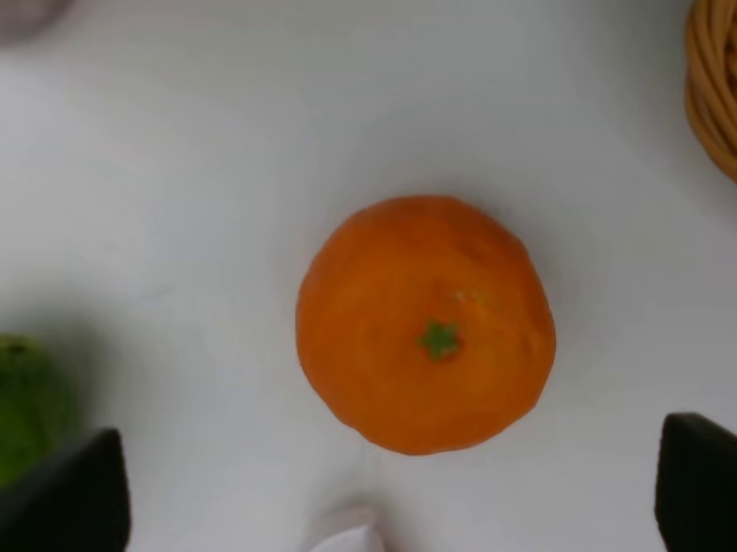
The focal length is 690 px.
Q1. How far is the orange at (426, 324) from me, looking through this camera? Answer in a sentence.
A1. Measured from the camera, the orange at (426, 324) is 18.5 cm away.

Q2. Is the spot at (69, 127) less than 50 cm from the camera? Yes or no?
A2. yes

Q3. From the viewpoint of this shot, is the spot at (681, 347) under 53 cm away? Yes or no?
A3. yes

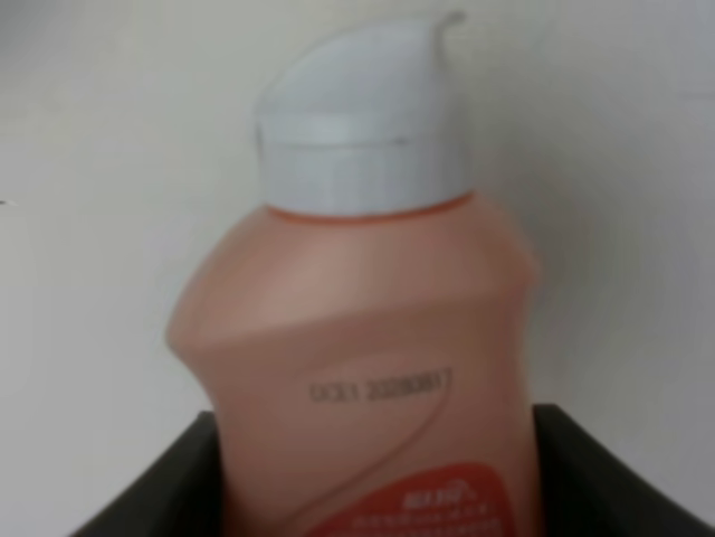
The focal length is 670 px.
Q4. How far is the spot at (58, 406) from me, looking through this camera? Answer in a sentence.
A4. Measured from the camera, the spot at (58, 406) is 16.1 cm away.

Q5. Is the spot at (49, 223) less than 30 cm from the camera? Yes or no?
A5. yes

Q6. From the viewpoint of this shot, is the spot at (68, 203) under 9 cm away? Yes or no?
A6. no

